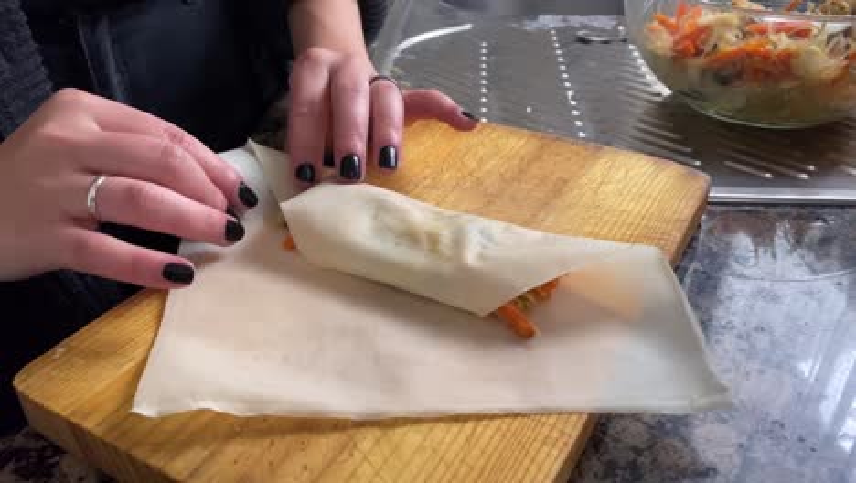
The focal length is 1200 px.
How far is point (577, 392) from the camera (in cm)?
50.0
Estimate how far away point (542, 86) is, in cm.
82.2
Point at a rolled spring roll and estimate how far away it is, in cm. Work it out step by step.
Pixel: (434, 251)
Edge pixels: (284, 214), (624, 247)
Apparent size = sqrt((624 - 284)^2 + (247 - 214)^2) = 342 px
True size: about 16.2 cm
Depth = focal length * true size / apparent size = 1200 * 16.2 / 342 = 56.8 cm
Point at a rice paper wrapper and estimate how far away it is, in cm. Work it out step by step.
Pixel: (414, 315)
Edge pixels: (167, 304), (699, 332)
Apparent size = sqrt((699 - 167)^2 + (332 - 304)^2) = 533 px
True size: about 23.8 cm
Depth = focal length * true size / apparent size = 1200 * 23.8 / 533 = 53.6 cm
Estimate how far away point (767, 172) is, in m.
0.702
